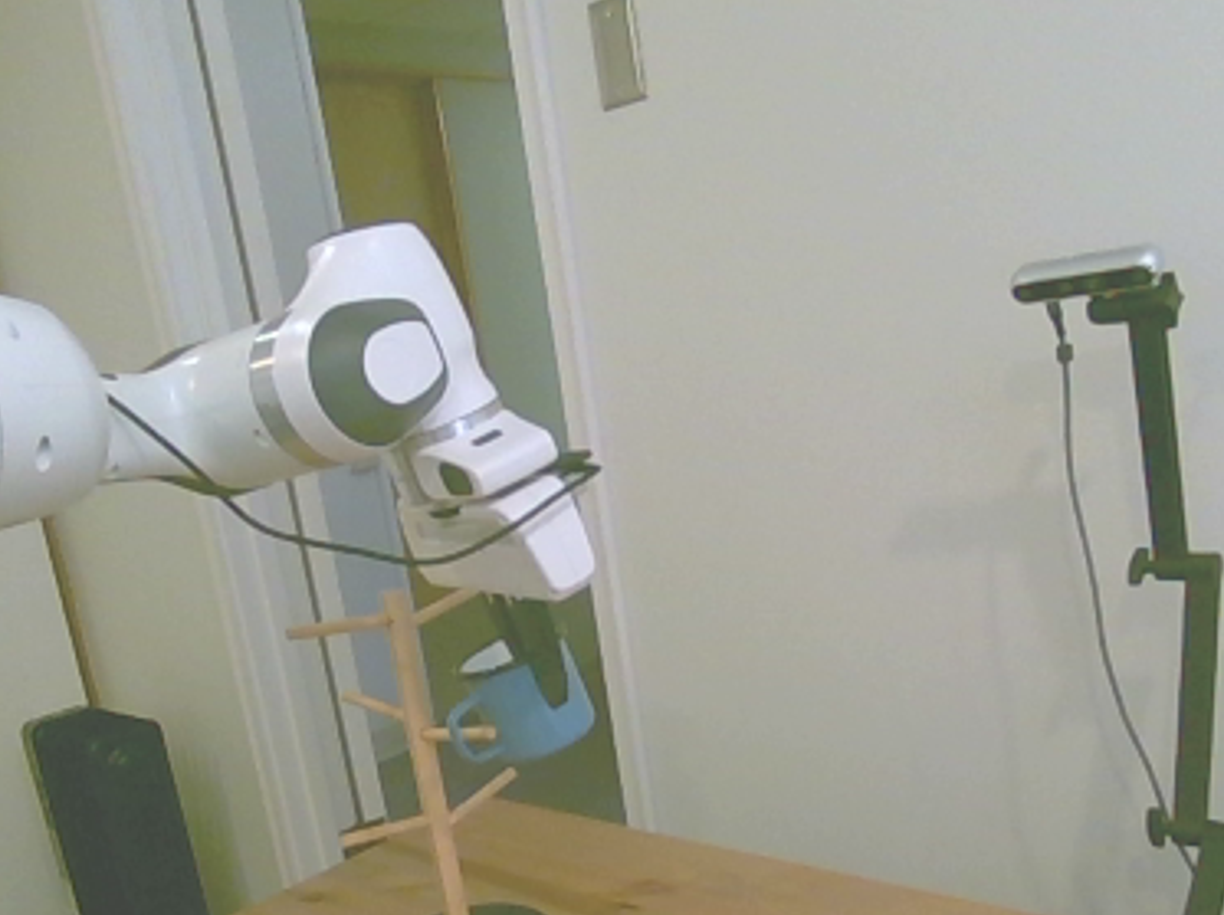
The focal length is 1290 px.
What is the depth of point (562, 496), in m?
0.826
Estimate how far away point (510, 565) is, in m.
0.859
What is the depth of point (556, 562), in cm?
82.2
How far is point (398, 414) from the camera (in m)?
0.759
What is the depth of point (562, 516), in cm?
82.4
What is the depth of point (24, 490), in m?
0.560
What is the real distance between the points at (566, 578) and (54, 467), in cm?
33.1
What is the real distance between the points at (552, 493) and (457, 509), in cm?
7.9
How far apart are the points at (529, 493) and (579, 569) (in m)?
0.057
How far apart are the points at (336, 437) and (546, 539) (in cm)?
14.4
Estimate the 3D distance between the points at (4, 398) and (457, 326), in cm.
34.0
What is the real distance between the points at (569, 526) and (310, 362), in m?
0.188
